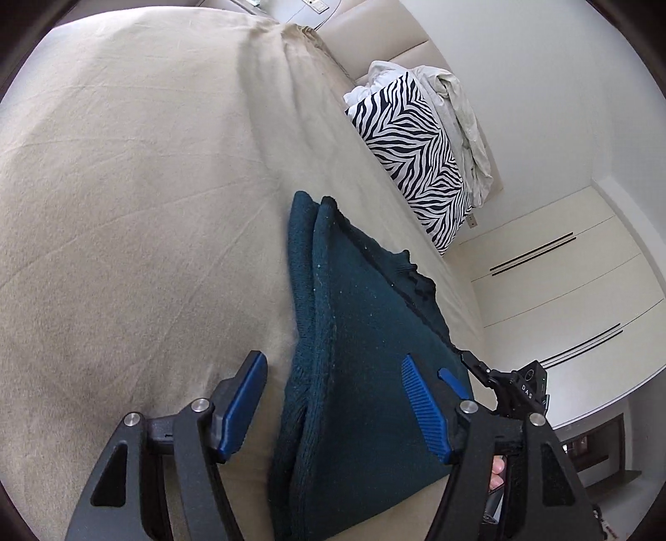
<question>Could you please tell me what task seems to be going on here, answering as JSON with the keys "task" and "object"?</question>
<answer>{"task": "handling or folding a cloth item with grippers", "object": "dark teal fabric"}</answer>
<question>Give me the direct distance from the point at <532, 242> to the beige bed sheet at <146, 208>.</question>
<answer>approx. 109.2 in</answer>
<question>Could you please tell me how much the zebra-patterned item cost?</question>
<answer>I can't tell its price from the photo.</answer>
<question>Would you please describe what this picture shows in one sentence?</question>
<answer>A wide-angle view from a gripper camera shows a folded dark teal cloth on a beige-covered bed, with black gripper jaws with blue pads in the foreground and a zebra-print item and pale cabinets in the background.</answer>
